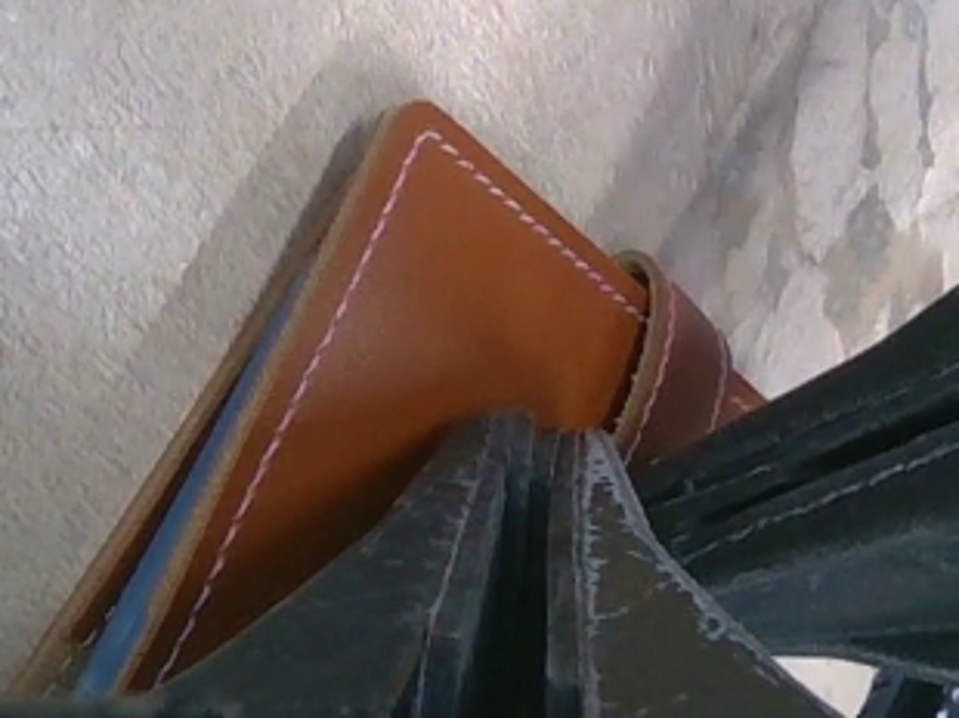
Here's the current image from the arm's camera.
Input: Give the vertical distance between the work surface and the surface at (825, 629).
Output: approx. 2 inches
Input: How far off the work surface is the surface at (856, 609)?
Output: approx. 2 inches
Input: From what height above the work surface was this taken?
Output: approx. 4 inches
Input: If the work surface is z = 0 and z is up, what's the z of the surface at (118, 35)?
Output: approx. 0 inches
